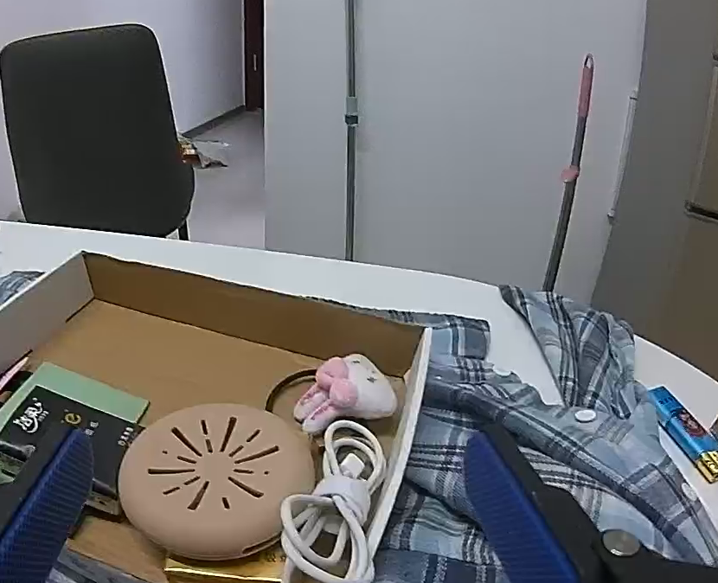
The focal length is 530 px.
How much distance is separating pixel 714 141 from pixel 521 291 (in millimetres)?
582

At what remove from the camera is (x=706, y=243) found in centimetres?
77.0

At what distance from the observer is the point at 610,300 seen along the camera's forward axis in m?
1.19

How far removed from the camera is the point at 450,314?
39.7 cm

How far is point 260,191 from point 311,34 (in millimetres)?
1544

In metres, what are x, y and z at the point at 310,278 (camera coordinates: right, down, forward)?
(-0.039, -0.011, 0.422)

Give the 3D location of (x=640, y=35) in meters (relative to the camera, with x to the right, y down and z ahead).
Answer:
(0.699, -0.594, 1.039)

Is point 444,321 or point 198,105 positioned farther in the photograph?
point 198,105

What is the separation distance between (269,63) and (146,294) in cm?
113.5

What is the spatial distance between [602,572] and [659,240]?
1.00 m

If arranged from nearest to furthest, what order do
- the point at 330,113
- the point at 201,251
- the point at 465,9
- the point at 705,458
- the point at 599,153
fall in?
the point at 705,458 → the point at 201,251 → the point at 465,9 → the point at 599,153 → the point at 330,113

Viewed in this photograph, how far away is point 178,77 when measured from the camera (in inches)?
119.51

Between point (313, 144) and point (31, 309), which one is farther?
point (313, 144)

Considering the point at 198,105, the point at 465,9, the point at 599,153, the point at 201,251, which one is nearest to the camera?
the point at 201,251

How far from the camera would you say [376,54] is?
1.22 m

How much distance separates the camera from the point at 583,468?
0.727 ft

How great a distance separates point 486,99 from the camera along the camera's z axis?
1.22 meters

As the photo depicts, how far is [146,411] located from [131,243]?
0.767ft

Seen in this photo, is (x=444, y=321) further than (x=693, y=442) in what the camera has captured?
Yes

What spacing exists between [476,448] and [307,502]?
0.317ft

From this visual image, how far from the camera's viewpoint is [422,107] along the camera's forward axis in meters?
1.26

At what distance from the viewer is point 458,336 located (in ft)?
1.18

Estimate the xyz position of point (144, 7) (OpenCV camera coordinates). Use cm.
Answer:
(-115.2, -161.5, 250.5)
